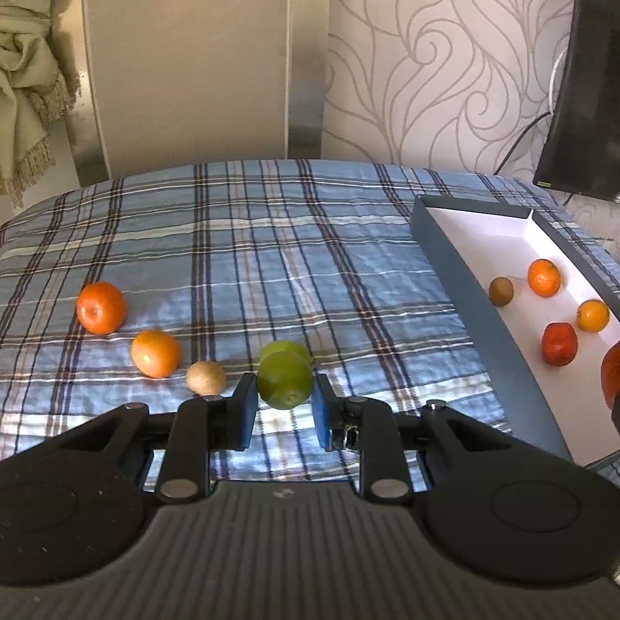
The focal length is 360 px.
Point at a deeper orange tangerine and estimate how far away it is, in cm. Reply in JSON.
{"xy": [101, 308], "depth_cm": 23.2}
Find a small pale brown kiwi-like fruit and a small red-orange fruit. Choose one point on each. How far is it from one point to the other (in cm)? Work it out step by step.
Small pale brown kiwi-like fruit: pixel (205, 377), depth ≈ 20.5 cm
Small red-orange fruit: pixel (559, 344), depth ≈ 20.6 cm
Gap across the image ≈ 25.2 cm
Depth gap = 20.6 − 20.5 = 0.1 cm
Total distance = √(gap across the image² + depth gap²) = √(25.2² + 0.1²) = 25.2 cm
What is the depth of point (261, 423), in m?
0.202
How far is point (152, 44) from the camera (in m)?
0.369
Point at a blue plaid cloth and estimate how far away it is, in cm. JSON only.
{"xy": [239, 248], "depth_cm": 32.8}
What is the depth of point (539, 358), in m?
0.229
